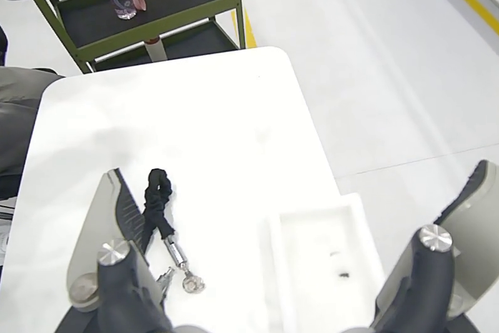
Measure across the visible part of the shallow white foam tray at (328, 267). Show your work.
Real size ~ 16.0 cm
Edges: (277, 284), (378, 256)
Apparent size = sqrt((378 - 277)**2 + (284 - 256)**2) = 105 px
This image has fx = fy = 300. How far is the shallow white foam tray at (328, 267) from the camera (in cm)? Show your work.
Distance from the camera = focal length * real size / apparent size = 300 * 16.0 / 105 = 45.7 cm
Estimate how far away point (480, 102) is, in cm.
154.0
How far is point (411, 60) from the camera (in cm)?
169.3
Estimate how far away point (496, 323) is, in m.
0.99
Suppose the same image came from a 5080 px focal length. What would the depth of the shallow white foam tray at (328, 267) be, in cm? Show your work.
Distance from the camera = focal length * real size / apparent size = 5080 * 16.0 / 105 = 774.1 cm
